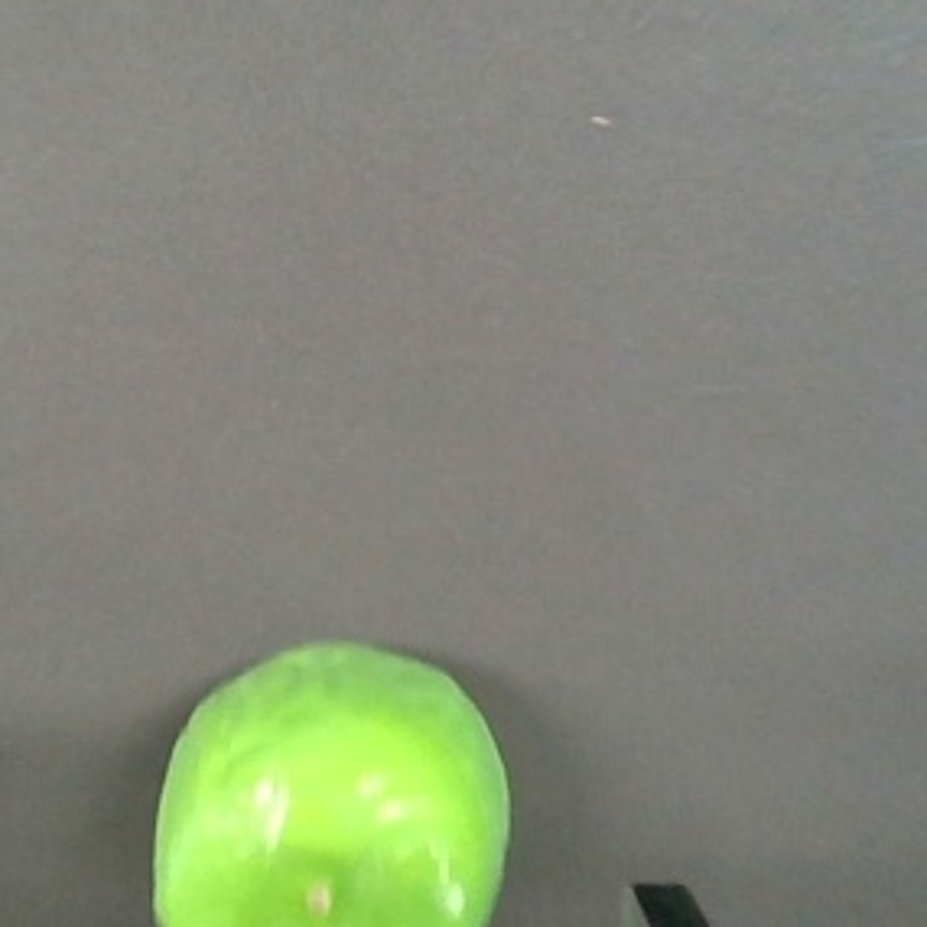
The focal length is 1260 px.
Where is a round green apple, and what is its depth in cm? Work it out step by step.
Pixel: (336, 808)
Edges: (161, 815), (498, 871)
Size in pixels = sqrt((498 - 161)^2 + (871 - 815)^2) = 342 px
True size ≈ 6.6 cm
Distance from the camera = focal length * true size / size in pixels = 1260 * 6.6 / 342 = 24.3 cm
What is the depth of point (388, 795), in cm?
23.0
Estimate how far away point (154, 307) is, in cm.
29.0
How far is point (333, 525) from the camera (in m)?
0.292
